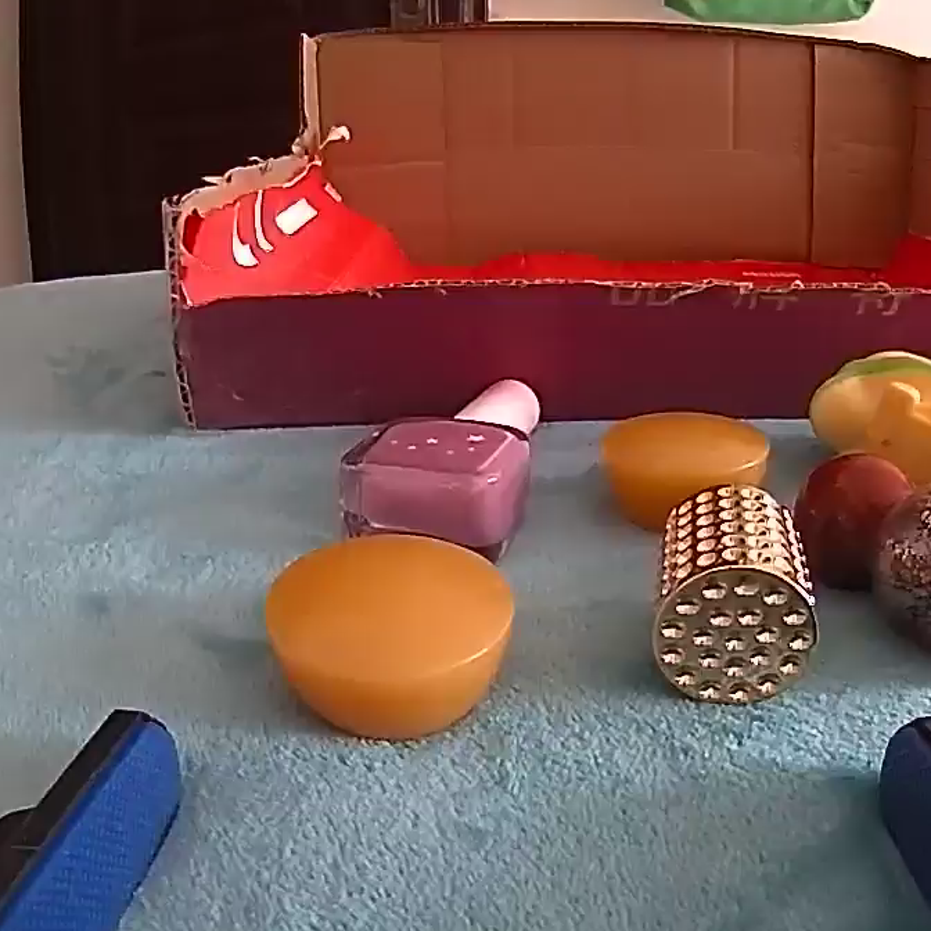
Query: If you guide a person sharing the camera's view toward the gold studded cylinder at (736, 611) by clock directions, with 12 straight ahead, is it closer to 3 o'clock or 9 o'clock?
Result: 3 o'clock.
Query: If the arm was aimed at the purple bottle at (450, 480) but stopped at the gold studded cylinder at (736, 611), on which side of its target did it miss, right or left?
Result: Right.
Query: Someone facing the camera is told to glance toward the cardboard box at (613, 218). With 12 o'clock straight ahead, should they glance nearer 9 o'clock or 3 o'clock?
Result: 9 o'clock.
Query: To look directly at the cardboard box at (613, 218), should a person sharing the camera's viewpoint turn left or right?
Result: Right.
